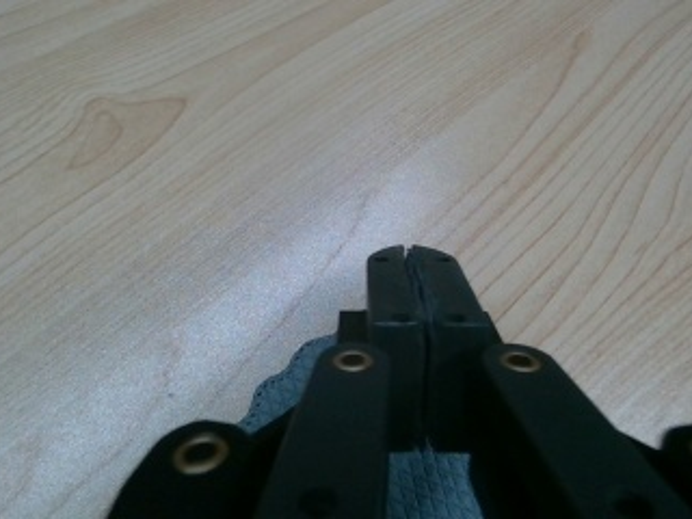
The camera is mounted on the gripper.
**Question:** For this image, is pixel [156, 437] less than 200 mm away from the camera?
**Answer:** Yes

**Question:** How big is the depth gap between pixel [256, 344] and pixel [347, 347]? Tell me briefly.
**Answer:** Approximately 37 mm.

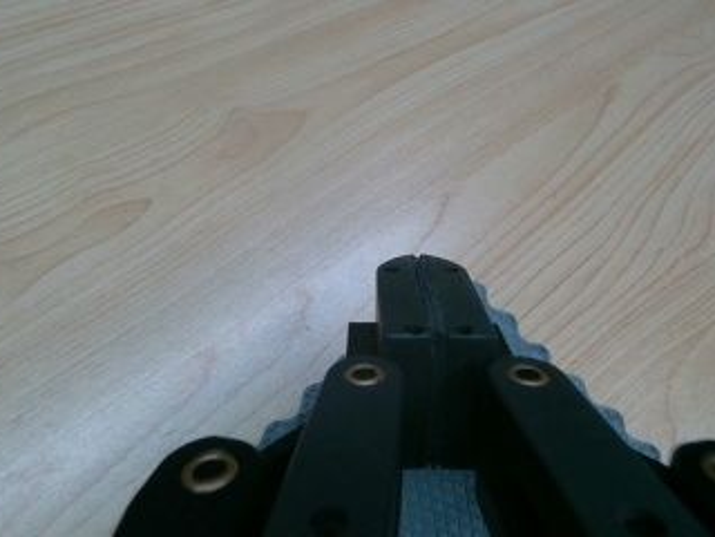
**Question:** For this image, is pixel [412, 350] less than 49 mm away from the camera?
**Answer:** No

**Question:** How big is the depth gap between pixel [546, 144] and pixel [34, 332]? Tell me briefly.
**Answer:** Approximately 61 mm.

